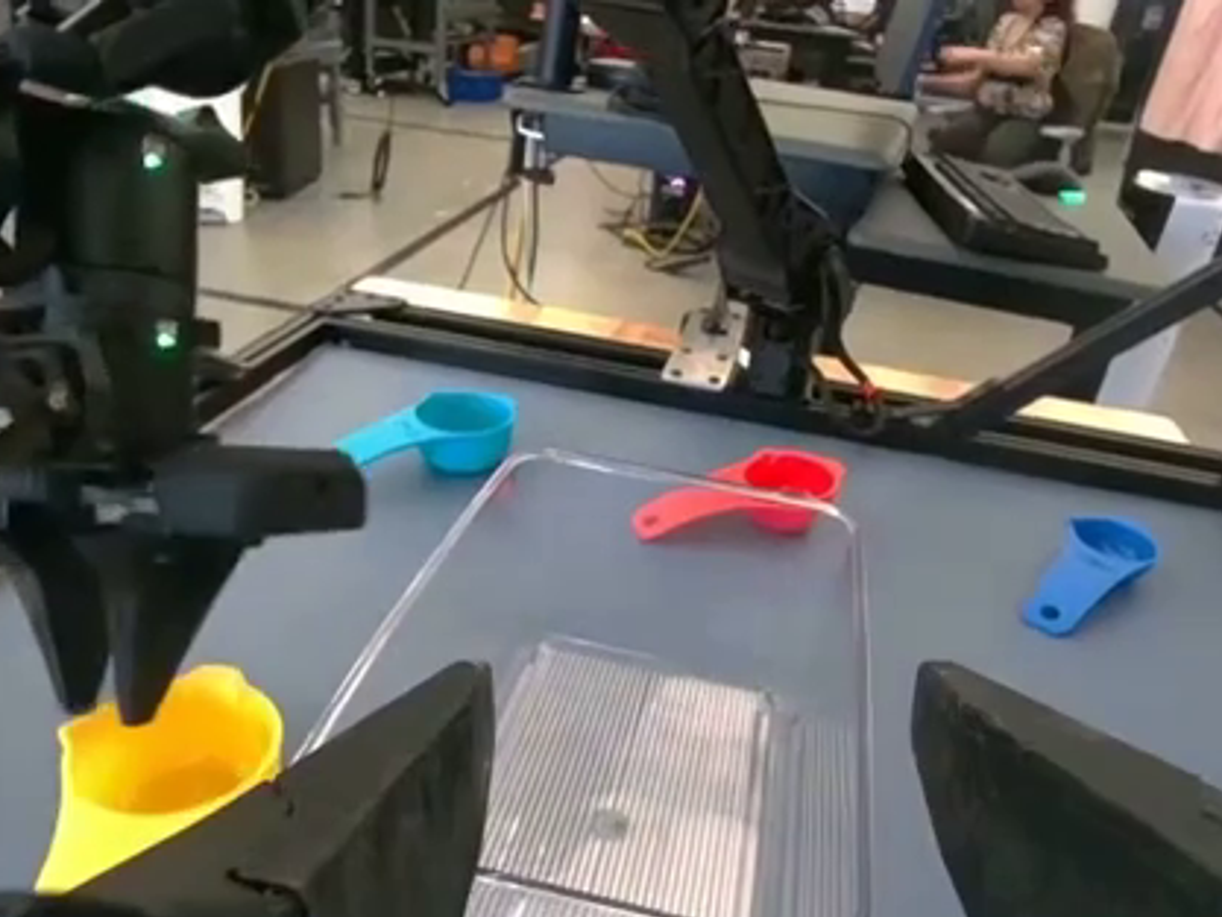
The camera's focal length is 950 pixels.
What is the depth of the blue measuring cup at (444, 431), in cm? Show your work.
True span ≈ 9.0 cm
Endpoints: (369, 426), (512, 437)
Span in the image = √((512 - 369)² + (437 - 426)²) = 143 px
Depth = focal length × true span / span in the image = 950 × 9.0 / 143 = 59.8 cm
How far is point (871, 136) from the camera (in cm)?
114.7
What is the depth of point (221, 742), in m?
0.35
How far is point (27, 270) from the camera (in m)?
0.30
